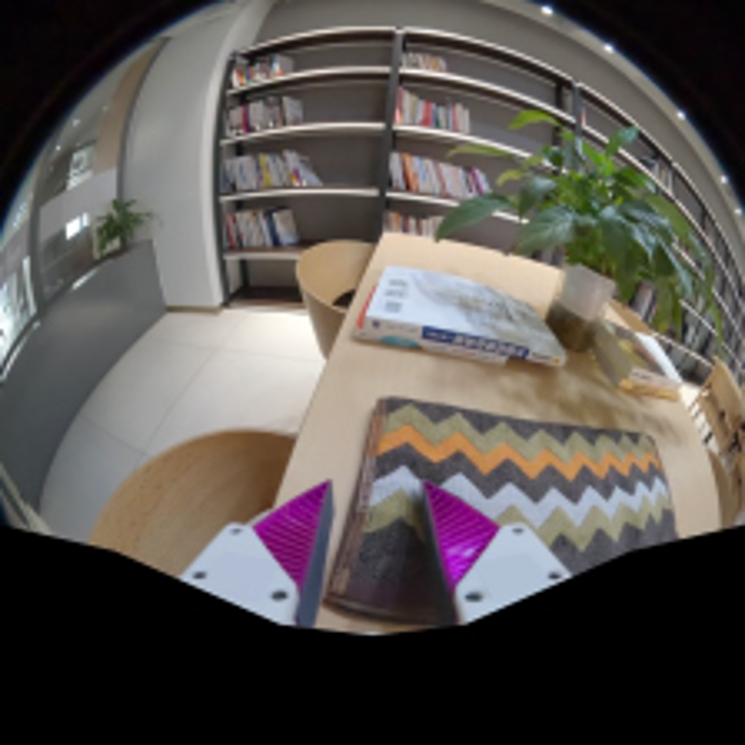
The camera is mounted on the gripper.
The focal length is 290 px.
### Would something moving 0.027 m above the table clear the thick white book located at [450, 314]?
No.

